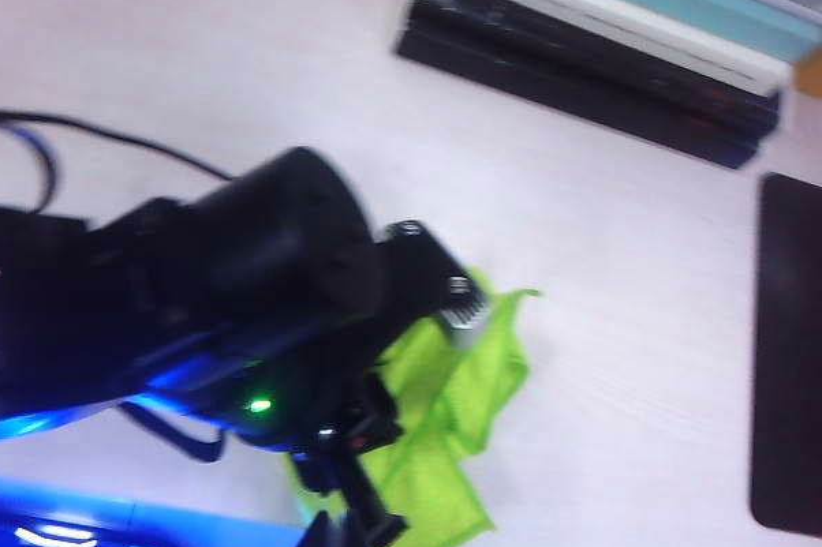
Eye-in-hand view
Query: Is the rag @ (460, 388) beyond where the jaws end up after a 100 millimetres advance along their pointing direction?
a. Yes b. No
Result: a. Yes
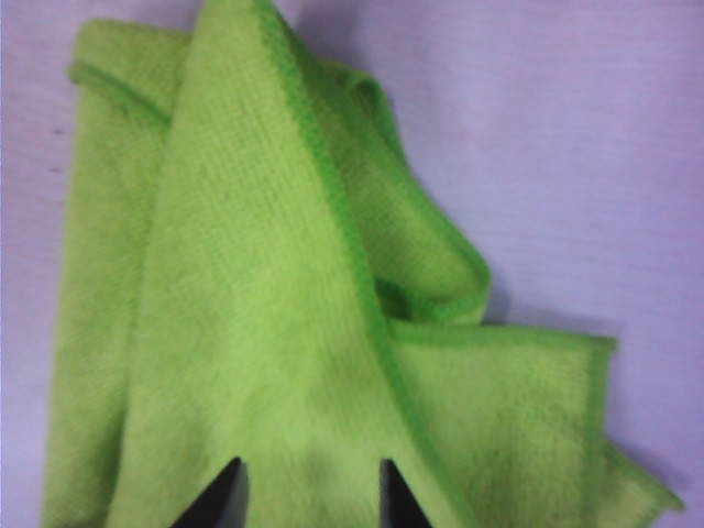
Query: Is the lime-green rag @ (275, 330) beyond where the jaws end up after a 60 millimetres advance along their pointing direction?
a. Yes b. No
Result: b. No
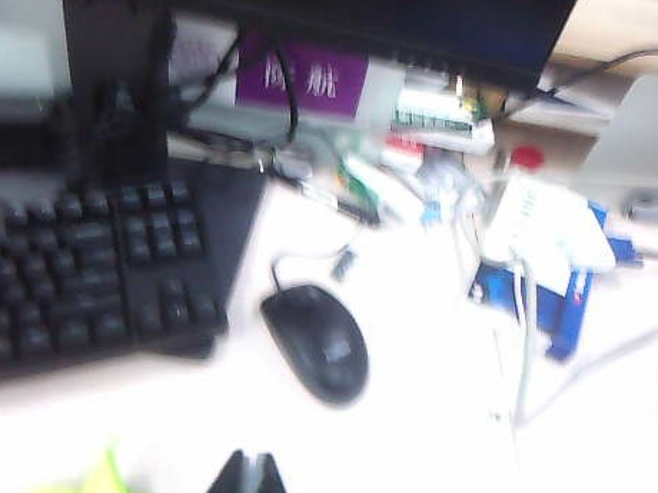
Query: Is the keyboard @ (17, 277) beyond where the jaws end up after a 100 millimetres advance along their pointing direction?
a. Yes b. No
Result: a. Yes
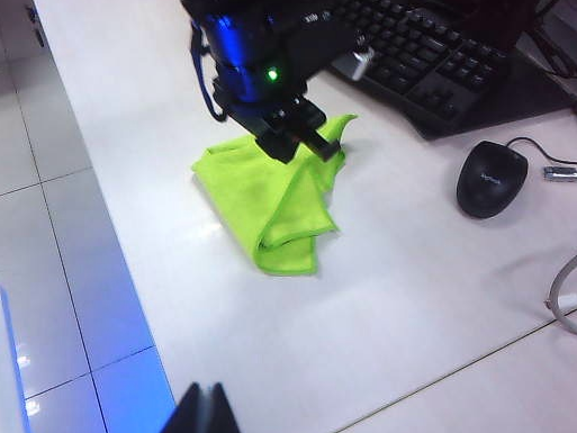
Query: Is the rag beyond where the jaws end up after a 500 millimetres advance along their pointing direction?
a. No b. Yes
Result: a. No
